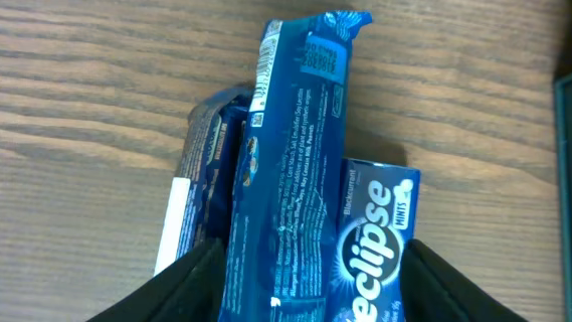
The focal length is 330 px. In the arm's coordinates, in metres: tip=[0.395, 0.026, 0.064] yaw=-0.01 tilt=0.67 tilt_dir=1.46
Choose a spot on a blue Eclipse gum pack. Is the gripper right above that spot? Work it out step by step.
Blue Eclipse gum pack: at (380, 186)
Where the gripper would land: (300, 244)
Gap right in the picture ≈ 0.038 m
Gap up in the picture ≈ 0.024 m
Picture right, in the arm's axes = (cos(yaw), sin(yaw)) = (cos(-0.01), sin(-0.01)) = (1.000, -0.010)
Picture up, in the arm's axes = (-sin(yaw), cos(yaw)) = (0.010, 1.000)
Move = gap right × picture right + gap up × picture up = 0.038 × (1.000, -0.010) + 0.024 × (0.010, 1.000) = (0.038, 0.024) m
Target = tip + move = (0.395, 0.026) + (0.038, 0.024) = (0.433, 0.050) m
Distance to move = √(0.038² + 0.024²) = 0.045 m
Lined up (within 0.02 m)? 0.045 ≥ 0.02, so no
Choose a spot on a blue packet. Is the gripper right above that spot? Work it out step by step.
Blue packet: at (286, 182)
Where the gripper would land: (300, 244)
Gap right in the picture ≈ -0.006 m
Gap up in the picture ≈ 0.024 m
Picture right, in the arm's axes = (cos(yaw), sin(yaw)) = (cos(-0.01), sin(-0.01)) = (1.000, -0.010)
Picture up, in the arm's axes = (-sin(yaw), cos(yaw)) = (0.010, 1.000)
Move = gap right × picture right + gap up × picture up = -0.006 × (1.000, -0.010) + 0.024 × (0.010, 1.000) = (-0.006, 0.024) m
Target = tip + move = (0.395, 0.026) + (-0.006, 0.024) = (0.389, 0.050) m
Distance to move = √((-0.006)² + 0.024²) = 0.025 m
Lined up (within 0.02 m)? 0.025 ≥ 0.02, so no
